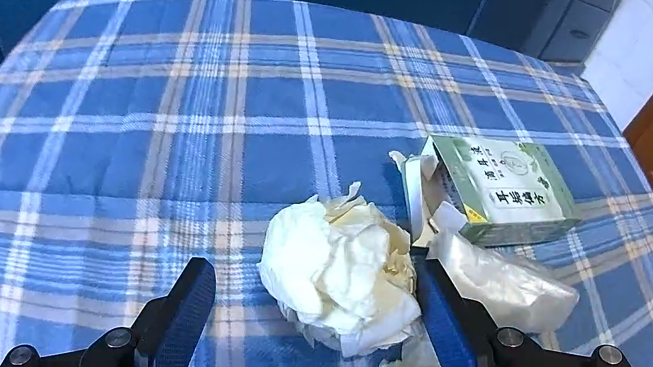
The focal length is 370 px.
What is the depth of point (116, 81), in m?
0.201
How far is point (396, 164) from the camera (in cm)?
19.5
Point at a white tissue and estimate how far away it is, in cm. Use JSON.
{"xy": [334, 265], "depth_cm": 10.6}
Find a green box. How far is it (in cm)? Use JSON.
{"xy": [508, 192], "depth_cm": 15.8}
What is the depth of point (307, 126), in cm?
20.2
